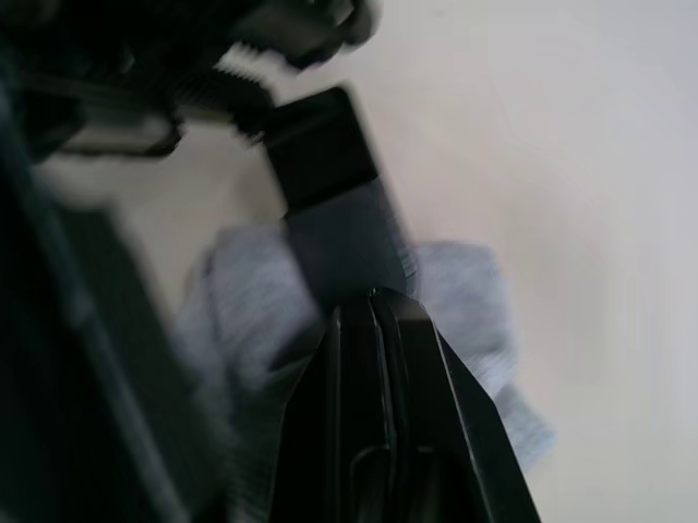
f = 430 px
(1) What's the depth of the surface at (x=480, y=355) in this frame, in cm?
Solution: Around 10.3cm
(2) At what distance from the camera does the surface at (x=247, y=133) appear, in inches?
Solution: Around 4.5in
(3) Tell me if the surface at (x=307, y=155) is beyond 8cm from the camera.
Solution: Yep
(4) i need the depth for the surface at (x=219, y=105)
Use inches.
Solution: Around 4.1in
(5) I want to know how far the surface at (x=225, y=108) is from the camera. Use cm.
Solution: Around 10.6cm
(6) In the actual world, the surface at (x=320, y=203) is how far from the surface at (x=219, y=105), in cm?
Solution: Around 3.4cm
